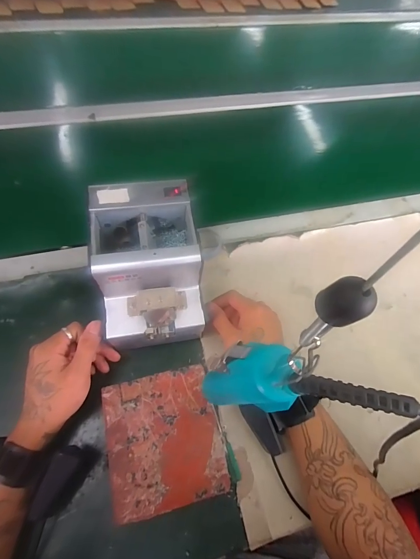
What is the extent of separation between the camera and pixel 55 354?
0.346 m

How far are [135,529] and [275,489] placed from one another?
173 millimetres

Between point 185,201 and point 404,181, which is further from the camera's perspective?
point 404,181

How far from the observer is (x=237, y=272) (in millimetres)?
497

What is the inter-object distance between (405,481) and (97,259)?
47.5 cm

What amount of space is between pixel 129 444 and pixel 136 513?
0.221ft

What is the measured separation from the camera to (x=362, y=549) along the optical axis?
12.13 inches

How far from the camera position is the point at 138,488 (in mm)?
336

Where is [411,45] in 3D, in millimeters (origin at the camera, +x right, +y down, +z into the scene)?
(783, -910, 1182)

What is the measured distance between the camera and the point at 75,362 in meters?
0.350

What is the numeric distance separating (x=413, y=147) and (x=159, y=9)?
99.0cm

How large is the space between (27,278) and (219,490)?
389 millimetres

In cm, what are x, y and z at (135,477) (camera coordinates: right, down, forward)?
(-8.4, 22.1, 34.0)

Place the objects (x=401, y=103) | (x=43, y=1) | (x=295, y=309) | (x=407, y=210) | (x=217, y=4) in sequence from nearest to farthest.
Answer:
(x=295, y=309) < (x=407, y=210) < (x=43, y=1) < (x=217, y=4) < (x=401, y=103)

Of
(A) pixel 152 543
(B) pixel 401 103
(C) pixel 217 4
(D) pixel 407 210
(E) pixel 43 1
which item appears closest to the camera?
(A) pixel 152 543

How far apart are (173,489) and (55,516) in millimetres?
144

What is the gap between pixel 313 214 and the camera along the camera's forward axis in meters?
0.557

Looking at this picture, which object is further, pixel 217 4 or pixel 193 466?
pixel 217 4

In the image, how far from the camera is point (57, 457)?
0.330m

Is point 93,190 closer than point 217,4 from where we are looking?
Yes

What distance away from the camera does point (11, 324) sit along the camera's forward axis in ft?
1.421

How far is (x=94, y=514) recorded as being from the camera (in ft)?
1.171

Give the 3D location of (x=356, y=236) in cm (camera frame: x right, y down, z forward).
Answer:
(26.4, -7.7, 54.9)
